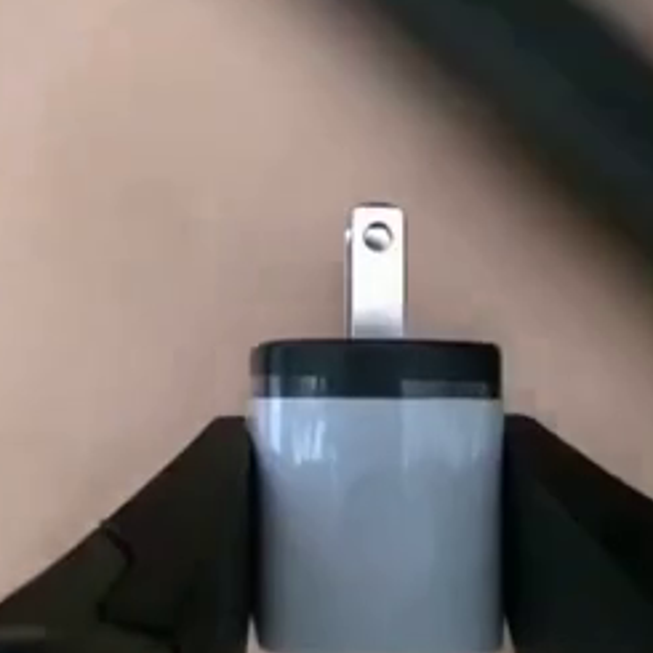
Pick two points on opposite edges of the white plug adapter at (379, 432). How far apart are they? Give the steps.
True size ≈ 2.8 cm
Endpoints: (251, 431), (502, 434)
Size in the image = sqrt((502 - 251)^2 + (434 - 431)^2) = 251 px
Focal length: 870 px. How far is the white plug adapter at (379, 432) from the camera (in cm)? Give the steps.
Distance from the camera = focal length * true size / size in the image = 870 * 2.8 / 251 = 9.7 cm
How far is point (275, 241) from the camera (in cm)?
12.4
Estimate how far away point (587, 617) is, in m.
0.073
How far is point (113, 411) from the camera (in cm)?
12.2
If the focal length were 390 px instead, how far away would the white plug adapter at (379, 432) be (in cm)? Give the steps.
Distance from the camera = focal length * true size / size in the image = 390 * 2.8 / 251 = 4.4 cm
